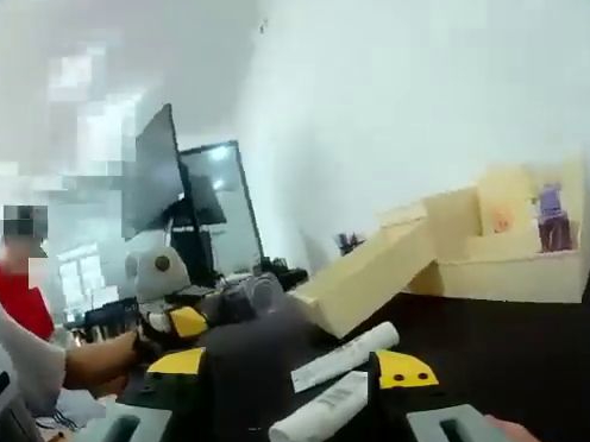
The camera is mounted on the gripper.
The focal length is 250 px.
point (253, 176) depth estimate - 236.3 centimeters
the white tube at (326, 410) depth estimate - 12.4 centimeters
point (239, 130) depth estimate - 250.5 centimeters
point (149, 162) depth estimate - 80.7 centimeters
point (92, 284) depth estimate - 204.6 centimeters
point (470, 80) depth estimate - 34.8 centimeters
